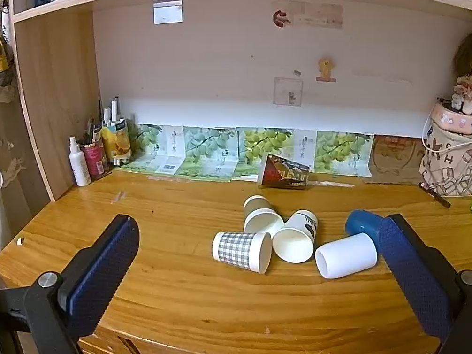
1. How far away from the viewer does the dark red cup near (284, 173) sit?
0.637 m
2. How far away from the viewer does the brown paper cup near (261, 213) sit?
0.487 m
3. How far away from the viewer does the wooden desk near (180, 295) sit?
0.389 m
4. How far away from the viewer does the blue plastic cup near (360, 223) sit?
0.472 m
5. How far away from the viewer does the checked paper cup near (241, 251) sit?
0.420 m
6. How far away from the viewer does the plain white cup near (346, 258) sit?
0.406 m
